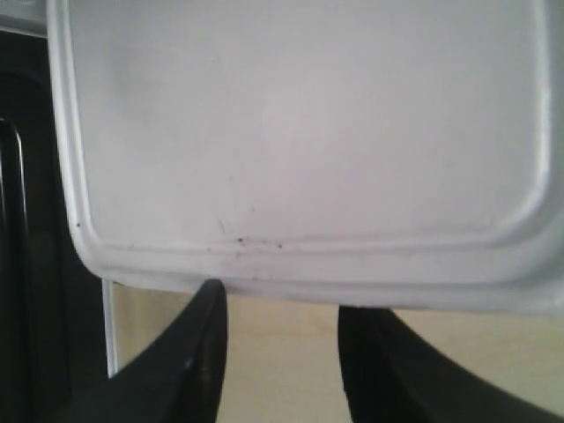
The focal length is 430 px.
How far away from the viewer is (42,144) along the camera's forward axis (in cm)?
23.6

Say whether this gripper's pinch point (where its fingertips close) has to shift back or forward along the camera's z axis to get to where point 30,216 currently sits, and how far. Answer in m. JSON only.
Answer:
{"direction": "forward", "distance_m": 0.112}

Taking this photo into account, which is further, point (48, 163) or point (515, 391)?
point (48, 163)

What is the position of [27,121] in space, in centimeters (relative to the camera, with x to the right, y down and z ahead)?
(-13.3, -3.8, 23.0)

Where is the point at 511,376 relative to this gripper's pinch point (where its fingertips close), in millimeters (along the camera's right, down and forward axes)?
(72, 25, 19)

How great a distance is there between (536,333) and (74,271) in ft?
0.74

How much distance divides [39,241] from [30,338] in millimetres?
53

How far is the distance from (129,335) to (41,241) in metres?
0.08

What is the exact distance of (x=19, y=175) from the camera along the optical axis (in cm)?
22.9

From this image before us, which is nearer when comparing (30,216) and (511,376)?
(511,376)

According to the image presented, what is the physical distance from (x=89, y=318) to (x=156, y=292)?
0.145 feet

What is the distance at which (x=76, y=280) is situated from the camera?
25.0cm

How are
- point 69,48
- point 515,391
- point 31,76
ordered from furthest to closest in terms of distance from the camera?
point 31,76 > point 69,48 > point 515,391

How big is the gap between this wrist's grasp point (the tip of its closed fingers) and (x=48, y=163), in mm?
180

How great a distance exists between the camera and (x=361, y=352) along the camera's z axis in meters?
0.09

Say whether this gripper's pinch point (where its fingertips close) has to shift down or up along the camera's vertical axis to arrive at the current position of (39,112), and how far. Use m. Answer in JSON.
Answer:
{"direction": "up", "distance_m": 0.077}

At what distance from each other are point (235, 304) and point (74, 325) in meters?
0.11

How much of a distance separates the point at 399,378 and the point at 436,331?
0.09 m

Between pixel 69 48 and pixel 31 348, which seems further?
pixel 31 348

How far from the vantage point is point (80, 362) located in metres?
0.25

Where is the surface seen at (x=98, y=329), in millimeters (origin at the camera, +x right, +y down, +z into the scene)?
(-109, 81, 261)

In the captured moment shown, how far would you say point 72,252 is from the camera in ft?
0.81

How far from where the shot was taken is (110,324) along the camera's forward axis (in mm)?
269

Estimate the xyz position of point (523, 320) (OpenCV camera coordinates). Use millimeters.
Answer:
(76, 40, 137)

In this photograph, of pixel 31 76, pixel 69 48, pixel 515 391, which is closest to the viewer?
pixel 515 391

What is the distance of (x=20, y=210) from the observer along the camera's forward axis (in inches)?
9.06

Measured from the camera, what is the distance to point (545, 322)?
5.24 inches
